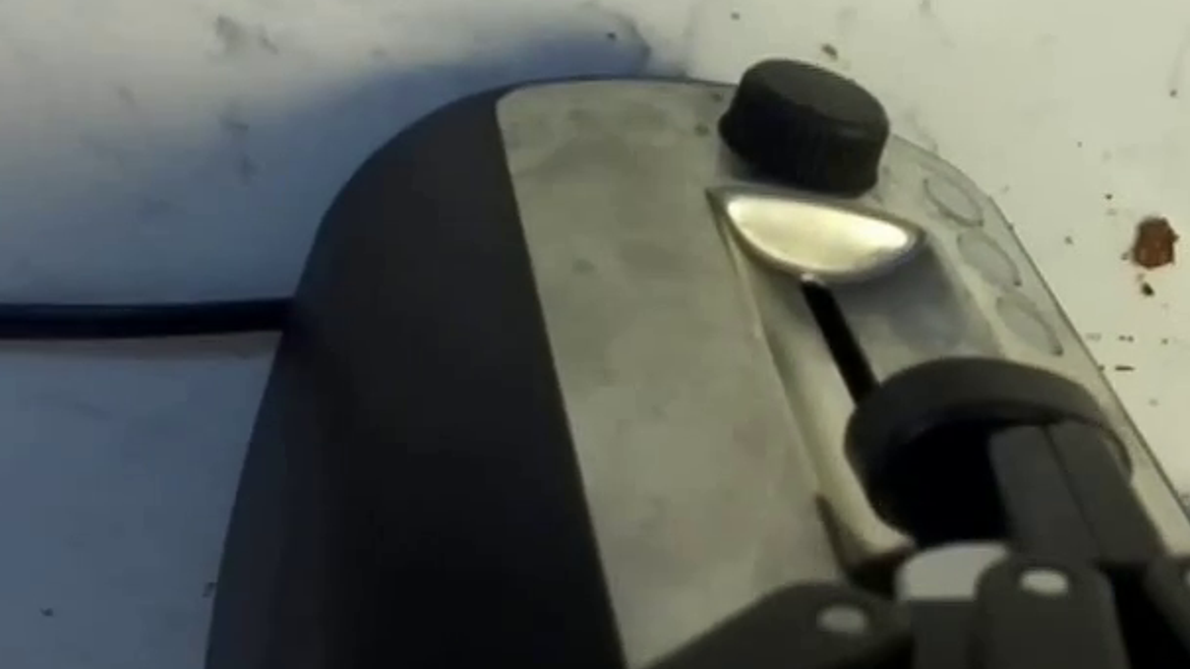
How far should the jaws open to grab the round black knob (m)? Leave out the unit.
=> 0.03
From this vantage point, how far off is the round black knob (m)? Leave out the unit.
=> 0.24
